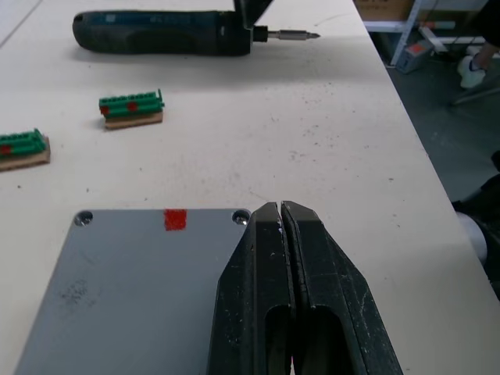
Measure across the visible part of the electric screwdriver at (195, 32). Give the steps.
Real span ≈ 24.5 cm
Opposite edges: (72, 30), (318, 35)
Apparent span = √((318 - 72)² + (35 - 30)²) = 246 px
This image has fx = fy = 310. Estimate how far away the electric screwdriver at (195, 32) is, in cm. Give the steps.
Depth = focal length · real span / apparent span = 310 · 24.5 / 246 = 30.9 cm
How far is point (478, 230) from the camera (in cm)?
19.8
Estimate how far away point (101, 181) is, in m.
0.207
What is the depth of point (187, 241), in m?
0.126
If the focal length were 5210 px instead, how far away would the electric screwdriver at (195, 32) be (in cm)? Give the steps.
Depth = focal length · real span / apparent span = 5210 · 24.5 / 246 = 518.9 cm
